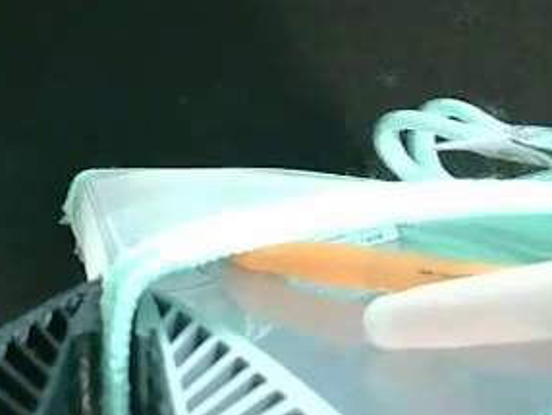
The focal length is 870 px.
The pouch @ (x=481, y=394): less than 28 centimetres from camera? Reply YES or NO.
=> YES
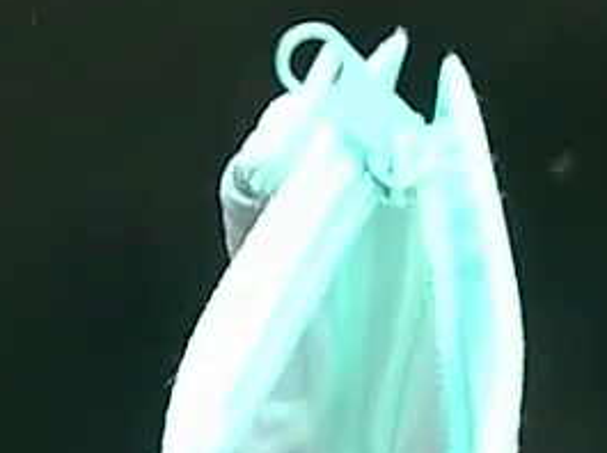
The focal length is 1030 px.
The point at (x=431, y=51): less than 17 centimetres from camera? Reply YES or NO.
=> NO
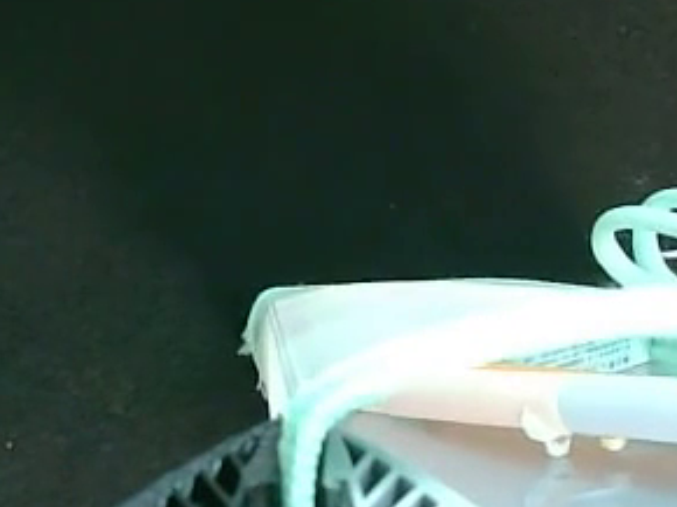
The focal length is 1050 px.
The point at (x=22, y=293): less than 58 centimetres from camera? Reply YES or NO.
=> YES
